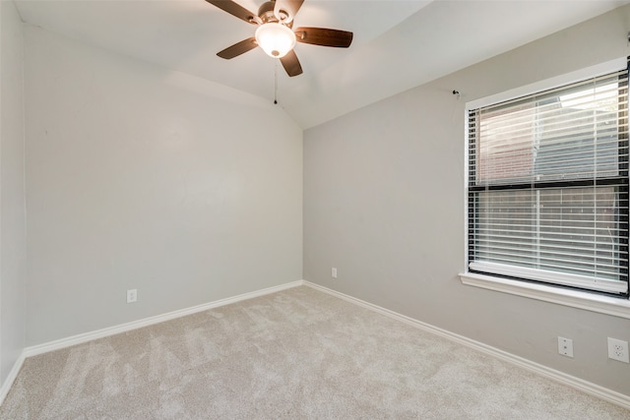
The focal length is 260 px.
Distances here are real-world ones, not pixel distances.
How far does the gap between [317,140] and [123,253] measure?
8.49ft

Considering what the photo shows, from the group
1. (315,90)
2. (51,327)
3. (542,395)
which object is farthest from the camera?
(315,90)

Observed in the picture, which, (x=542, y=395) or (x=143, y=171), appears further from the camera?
(x=143, y=171)

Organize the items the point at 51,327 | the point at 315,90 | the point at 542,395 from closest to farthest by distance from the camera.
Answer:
the point at 542,395 → the point at 51,327 → the point at 315,90

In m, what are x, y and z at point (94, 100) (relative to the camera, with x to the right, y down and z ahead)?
(-1.94, -0.96, 2.26)

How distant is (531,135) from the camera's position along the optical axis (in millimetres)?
1943

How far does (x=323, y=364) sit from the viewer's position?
74.5 inches

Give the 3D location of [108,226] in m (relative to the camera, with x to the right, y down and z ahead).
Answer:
(-1.87, 0.15, 2.34)

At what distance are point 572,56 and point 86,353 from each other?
13.4 feet

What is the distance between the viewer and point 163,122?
2.63 metres

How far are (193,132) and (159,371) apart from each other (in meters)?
2.24

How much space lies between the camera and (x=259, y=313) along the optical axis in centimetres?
279

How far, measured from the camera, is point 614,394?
1537mm

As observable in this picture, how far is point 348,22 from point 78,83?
7.58 feet

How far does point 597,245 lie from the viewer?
65.5 inches

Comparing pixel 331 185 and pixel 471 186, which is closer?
pixel 471 186

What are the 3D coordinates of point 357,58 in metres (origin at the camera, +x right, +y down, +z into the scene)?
(0.41, -1.44, 2.44)

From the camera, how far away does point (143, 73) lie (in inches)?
98.8

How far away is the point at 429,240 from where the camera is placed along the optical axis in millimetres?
2418

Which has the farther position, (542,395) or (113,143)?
(113,143)

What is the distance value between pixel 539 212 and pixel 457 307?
3.22 ft

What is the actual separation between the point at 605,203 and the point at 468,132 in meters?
1.00

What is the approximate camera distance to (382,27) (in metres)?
2.01
